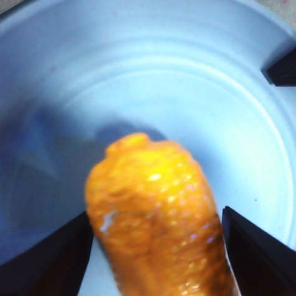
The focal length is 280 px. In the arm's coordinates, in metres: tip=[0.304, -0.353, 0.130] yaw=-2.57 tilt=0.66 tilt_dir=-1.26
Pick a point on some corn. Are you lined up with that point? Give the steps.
Corn: pixel (155, 216)
Where the gripper would land if it went straight down: (161, 215)
Offset right in the image ≈ -0.007 m
Offset up in the image ≈ -0.002 m
Image right, in the arm's axes = (cos(yaw), sin(yaw)) = (cos(-2.57), sin(-2.57)) = (-0.841, -0.541)
Image up, in the arm's axes = (-sin(yaw), cos(yaw)) = (0.541, -0.841)
Move = offset right × image right + offset up × image up = -0.007 × (-0.841, -0.541) + (-0.002) × (0.541, -0.841) = (0.005, 0.005) m
Target = tip + move = (0.304, -0.353) + (0.005, 0.005) = (0.309, -0.348) m
Length of the move = √(0.005² + 0.005²) = 0.007 m
Lined up (within 0.02 m)? 0.007 < 0.02, so yes
